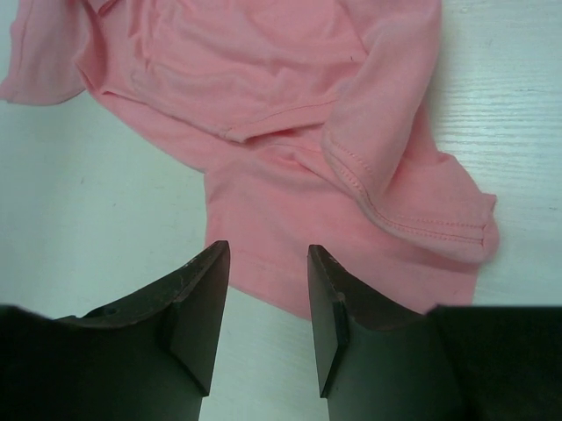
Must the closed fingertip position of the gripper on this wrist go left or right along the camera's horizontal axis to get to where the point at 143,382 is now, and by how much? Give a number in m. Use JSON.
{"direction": "left", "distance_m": 0.019}

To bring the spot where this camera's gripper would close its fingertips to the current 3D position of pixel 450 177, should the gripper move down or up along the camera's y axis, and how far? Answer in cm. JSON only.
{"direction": "up", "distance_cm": 3.5}

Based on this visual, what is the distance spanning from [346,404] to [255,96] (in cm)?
21.8

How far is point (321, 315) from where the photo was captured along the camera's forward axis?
0.303 feet

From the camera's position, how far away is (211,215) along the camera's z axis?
0.259 m

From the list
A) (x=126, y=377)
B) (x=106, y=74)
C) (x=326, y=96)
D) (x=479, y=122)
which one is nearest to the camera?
(x=126, y=377)

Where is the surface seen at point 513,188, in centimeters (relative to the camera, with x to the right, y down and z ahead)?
(11.8, -1.4, 17.2)

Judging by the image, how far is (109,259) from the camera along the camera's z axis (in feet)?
1.023

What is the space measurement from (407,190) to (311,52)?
0.123 metres

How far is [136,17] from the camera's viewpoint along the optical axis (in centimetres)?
31.1

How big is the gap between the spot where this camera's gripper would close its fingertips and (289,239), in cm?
8.0

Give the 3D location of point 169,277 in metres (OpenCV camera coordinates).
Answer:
(-0.034, 0.019, 0.103)

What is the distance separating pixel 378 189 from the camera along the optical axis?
148mm

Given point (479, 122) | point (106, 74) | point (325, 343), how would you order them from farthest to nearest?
point (106, 74), point (479, 122), point (325, 343)

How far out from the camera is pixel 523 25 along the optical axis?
174 millimetres

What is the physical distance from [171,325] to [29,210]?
0.402 meters

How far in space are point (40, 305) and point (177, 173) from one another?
229 millimetres

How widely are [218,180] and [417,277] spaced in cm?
15.3

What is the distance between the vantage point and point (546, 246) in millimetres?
165

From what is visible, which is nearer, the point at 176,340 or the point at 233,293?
the point at 176,340

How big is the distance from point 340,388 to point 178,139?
0.828 ft

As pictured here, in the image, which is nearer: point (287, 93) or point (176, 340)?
point (176, 340)

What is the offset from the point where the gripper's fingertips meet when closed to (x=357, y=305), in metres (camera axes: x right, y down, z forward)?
(0.025, 0.005, -0.068)

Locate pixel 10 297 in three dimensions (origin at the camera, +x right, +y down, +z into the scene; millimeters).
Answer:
(-308, 94, 388)

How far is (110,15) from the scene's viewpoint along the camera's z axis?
0.329 metres

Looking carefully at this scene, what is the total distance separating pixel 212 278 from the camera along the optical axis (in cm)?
11.2

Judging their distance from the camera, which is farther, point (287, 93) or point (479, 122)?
point (287, 93)
